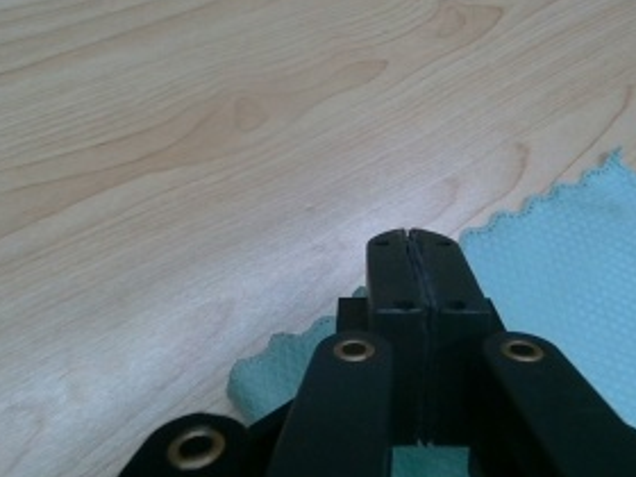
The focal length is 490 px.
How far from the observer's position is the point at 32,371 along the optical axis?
128 millimetres

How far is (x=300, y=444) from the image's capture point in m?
0.056

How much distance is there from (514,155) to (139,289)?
0.131 metres

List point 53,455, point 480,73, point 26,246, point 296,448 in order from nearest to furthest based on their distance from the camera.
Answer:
1. point 296,448
2. point 53,455
3. point 26,246
4. point 480,73

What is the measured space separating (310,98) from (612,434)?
0.148 metres

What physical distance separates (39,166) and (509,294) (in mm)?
148

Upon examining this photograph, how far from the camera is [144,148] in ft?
0.534

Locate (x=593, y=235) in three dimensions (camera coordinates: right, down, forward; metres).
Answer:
(0.092, -0.001, 0.157)

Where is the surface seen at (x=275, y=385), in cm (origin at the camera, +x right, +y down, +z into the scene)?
(-0.9, 3.2, 10.7)

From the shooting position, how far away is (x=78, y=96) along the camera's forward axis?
0.171 m

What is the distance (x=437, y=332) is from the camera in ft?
0.264

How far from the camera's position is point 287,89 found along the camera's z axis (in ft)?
0.589

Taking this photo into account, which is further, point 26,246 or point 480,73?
point 480,73

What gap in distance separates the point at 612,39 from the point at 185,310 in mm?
210

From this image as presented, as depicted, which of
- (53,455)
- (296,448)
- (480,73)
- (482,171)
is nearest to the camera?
(296,448)

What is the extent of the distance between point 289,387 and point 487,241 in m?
0.084

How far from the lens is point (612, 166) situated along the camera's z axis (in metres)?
0.172

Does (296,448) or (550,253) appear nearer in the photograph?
(296,448)

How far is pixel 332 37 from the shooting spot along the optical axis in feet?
0.637

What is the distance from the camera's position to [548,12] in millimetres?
213

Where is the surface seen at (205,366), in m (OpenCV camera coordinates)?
(-0.029, 0.033, 0.131)

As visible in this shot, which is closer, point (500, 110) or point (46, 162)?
point (46, 162)
